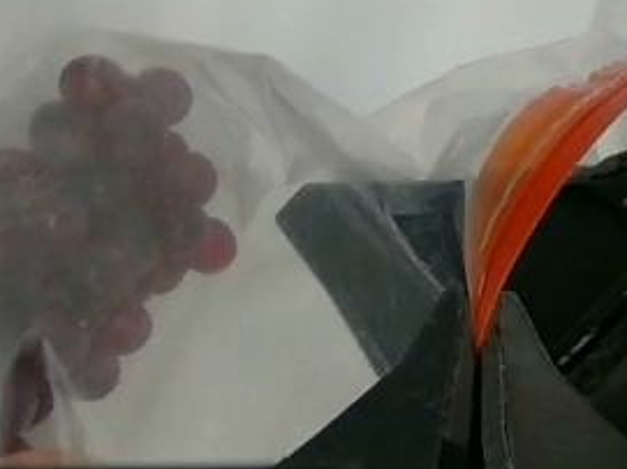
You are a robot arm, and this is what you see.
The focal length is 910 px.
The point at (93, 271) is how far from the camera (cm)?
35.2 centimeters
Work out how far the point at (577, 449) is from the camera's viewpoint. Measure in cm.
8.2 centimeters
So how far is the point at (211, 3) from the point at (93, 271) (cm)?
12.0 centimeters
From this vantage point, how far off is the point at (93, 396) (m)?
0.351 meters
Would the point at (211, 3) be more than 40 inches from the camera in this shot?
No
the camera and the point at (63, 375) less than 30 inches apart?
Yes
